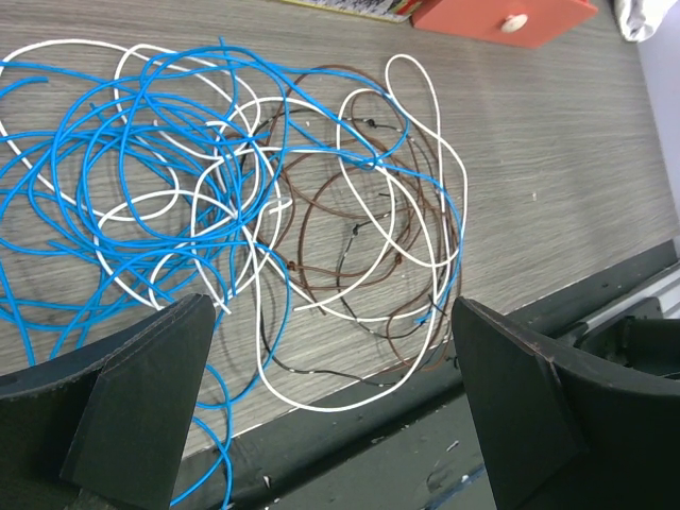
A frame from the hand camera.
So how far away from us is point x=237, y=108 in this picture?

Approx. 0.236 m.

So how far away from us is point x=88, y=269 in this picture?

Approx. 0.197 m.

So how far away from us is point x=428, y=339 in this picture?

Approx. 0.285 m.

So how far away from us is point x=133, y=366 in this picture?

Approx. 0.091 m.

